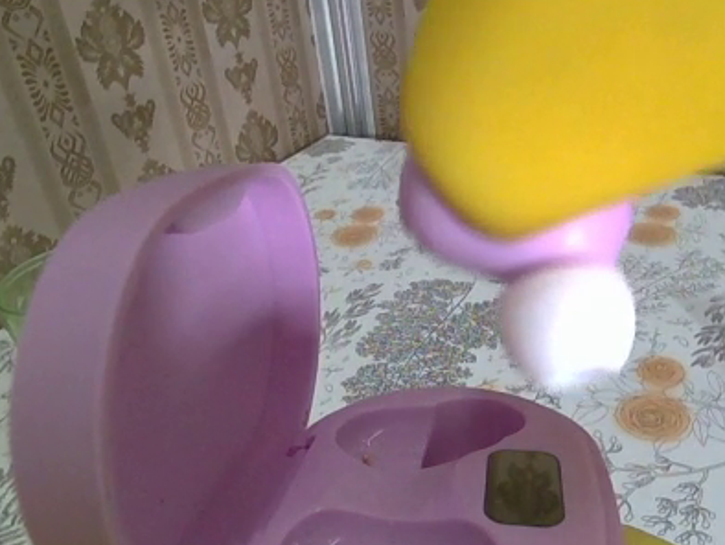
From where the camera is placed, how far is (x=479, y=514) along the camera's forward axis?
7.2cm

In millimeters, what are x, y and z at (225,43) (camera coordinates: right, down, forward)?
(-130, -219, 713)

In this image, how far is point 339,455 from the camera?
8.7cm

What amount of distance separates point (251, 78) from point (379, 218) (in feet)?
0.752

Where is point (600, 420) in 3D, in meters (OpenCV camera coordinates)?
(0.128, 0.080, 0.373)

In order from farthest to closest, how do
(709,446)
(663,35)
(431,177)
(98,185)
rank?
1. (98,185)
2. (709,446)
3. (431,177)
4. (663,35)

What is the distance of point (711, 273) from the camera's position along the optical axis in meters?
0.487

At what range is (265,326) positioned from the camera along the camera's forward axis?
0.336 ft

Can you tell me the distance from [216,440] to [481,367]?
35.5cm

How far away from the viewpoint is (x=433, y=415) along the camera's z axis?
100 mm

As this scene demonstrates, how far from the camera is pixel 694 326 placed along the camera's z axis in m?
0.435

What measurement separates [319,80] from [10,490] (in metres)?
0.581

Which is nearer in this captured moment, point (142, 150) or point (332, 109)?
point (142, 150)

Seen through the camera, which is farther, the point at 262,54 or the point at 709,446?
the point at 262,54

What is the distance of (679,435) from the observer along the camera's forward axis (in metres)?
0.355

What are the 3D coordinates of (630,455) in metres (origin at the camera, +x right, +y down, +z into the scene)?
(0.135, 0.093, 0.348)

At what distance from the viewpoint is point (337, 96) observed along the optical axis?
85.3 cm

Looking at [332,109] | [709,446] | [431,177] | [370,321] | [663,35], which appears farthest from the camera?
[332,109]

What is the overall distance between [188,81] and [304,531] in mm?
661

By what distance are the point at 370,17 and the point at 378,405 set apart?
777 millimetres

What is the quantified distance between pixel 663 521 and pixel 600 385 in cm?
10.0

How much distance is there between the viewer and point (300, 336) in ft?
0.346

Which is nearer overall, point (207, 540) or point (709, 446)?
point (207, 540)
